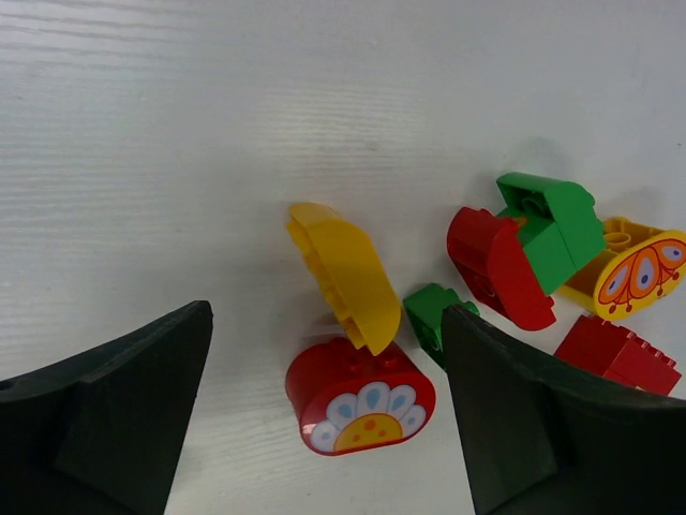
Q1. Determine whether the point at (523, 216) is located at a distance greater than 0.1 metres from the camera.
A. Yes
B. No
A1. A

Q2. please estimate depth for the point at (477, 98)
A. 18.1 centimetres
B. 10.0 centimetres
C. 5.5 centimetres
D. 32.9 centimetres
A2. A

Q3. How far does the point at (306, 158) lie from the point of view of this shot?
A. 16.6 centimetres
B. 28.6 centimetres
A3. A

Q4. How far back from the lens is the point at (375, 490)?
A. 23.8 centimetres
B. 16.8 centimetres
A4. A

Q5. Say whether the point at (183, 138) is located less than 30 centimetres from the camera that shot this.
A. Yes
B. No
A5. A

